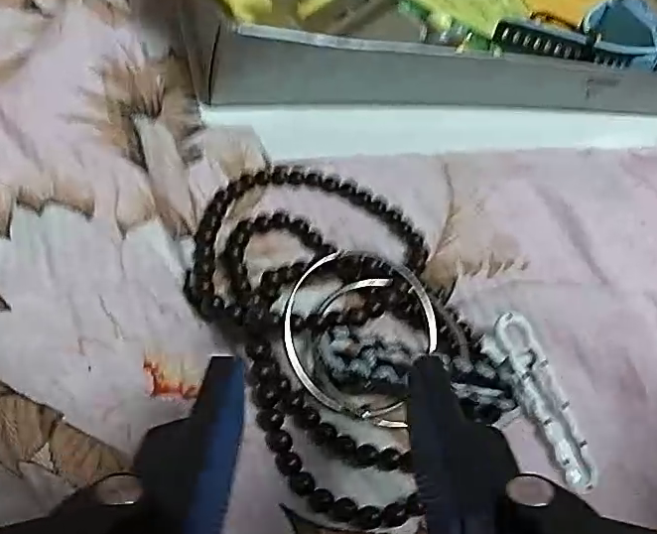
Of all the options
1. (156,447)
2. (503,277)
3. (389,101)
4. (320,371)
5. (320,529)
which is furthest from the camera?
(389,101)

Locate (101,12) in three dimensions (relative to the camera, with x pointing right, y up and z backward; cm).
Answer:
(-8.2, 9.1, -19.5)

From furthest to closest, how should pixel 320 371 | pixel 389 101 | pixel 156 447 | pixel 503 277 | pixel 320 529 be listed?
pixel 389 101
pixel 503 277
pixel 320 371
pixel 320 529
pixel 156 447

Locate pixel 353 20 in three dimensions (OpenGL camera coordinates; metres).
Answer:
(0.010, 0.097, -0.227)

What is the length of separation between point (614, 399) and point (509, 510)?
116mm

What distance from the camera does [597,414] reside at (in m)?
0.169

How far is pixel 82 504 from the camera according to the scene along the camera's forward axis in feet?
0.252

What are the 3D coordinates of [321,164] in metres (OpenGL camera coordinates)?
(-0.002, 0.035, -0.204)

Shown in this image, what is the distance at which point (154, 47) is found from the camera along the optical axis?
204mm

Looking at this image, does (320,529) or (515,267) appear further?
(515,267)

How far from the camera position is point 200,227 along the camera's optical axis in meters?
0.171

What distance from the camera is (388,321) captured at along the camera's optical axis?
0.172 m

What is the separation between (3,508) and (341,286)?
108 millimetres

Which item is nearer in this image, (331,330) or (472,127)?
(331,330)

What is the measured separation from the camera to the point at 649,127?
297 millimetres

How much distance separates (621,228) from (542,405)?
98 mm

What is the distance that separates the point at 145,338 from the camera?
0.484 ft

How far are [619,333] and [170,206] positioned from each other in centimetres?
15.2

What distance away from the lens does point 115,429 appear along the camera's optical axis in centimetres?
13.1

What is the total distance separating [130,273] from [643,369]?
16.5cm

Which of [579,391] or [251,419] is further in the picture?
[579,391]

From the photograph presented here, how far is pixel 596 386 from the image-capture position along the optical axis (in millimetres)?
175

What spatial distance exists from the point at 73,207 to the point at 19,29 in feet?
0.315
